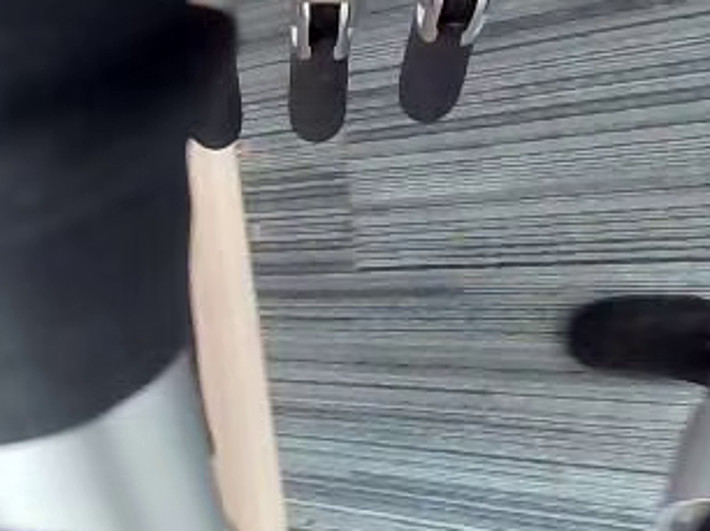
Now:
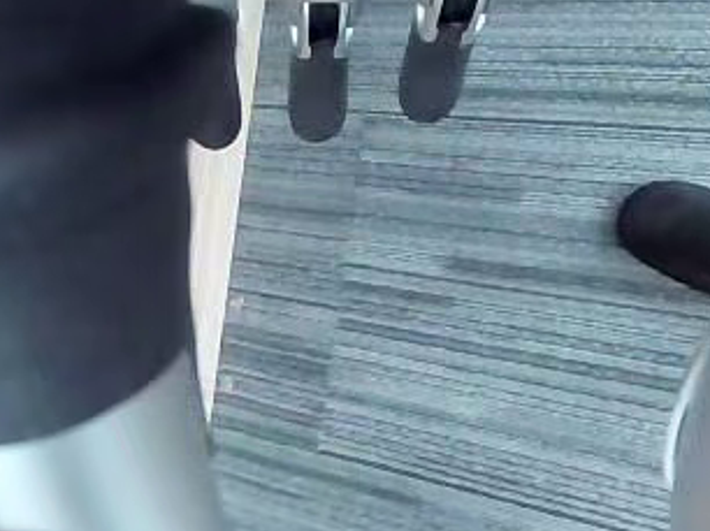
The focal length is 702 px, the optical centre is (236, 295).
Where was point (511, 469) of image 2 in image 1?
[547, 231]
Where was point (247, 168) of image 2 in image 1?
hidden
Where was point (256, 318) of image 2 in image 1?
[268, 158]
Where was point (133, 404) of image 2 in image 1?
on the gripper
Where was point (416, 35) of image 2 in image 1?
on the gripper
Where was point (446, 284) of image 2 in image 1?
hidden
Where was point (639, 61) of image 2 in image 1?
out of view
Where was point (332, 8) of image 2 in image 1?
on the gripper
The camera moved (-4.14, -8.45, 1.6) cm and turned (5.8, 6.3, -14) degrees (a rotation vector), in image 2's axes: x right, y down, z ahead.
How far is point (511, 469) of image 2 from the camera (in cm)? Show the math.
In image 1: (547, 231)
Lens distortion: small
Without the rotation = (547, 231) rotated by (-5.8, -6.3, 14) degrees = (457, 368)
Parallax in y = 368 - 469 = -101 px
Pixels from centre = 368 - 295 = 73 px
Depth = (focal length × move down - pixels from centre × move ahead) / parallax = (702 × (-8.45) - 73 × 1.6) / (-101) = (-5931.9 - 116.8) / (-101) = -6048.7 / (-101) = 59.9 cm
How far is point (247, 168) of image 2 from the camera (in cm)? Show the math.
In image 1: hidden, so can't triangulate
Estimated depth ≈ 68.5 cm
